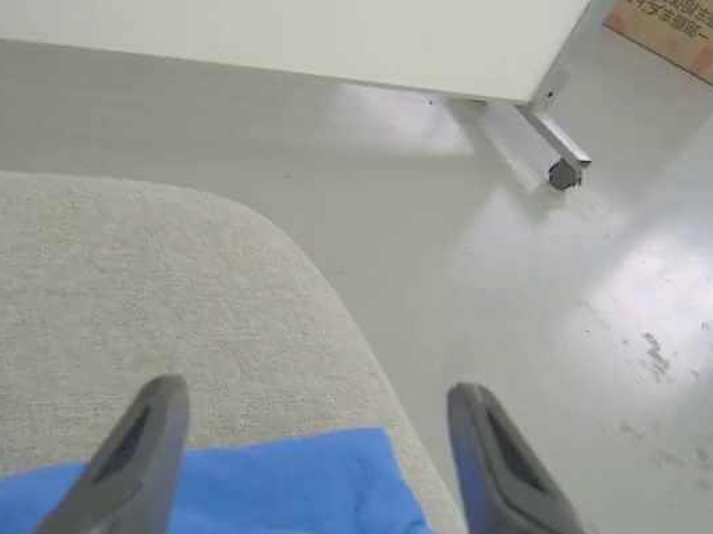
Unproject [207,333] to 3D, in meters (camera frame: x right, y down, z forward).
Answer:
(-0.063, 0.028, 0.275)

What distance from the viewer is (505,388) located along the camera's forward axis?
2.819 feet

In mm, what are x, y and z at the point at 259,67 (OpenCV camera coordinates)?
(-153, -311, 1058)

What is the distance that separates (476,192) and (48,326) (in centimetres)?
101.8

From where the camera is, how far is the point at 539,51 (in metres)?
1.287

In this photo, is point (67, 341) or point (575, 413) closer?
point (67, 341)

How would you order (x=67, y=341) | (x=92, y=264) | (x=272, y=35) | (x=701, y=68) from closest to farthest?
1. (x=67, y=341)
2. (x=92, y=264)
3. (x=272, y=35)
4. (x=701, y=68)

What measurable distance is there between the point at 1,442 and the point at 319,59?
3.222 ft

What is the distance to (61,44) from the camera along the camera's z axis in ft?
2.933

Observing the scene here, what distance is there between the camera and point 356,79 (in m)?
1.158

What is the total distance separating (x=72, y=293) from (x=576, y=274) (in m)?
0.981

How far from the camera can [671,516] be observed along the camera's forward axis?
811 mm

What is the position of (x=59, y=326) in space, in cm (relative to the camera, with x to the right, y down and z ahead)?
(-11.4, 2.3, 24.3)

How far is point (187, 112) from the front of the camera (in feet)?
3.348

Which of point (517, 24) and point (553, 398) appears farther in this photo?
point (517, 24)

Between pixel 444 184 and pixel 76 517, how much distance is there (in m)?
1.132

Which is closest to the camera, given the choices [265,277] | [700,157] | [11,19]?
[265,277]

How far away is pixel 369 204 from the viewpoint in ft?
3.430

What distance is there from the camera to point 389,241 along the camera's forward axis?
989 millimetres

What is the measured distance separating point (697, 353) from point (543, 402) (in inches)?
14.43

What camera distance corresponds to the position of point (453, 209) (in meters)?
1.128

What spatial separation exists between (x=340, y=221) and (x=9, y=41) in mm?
519

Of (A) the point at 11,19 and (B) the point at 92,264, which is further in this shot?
(A) the point at 11,19
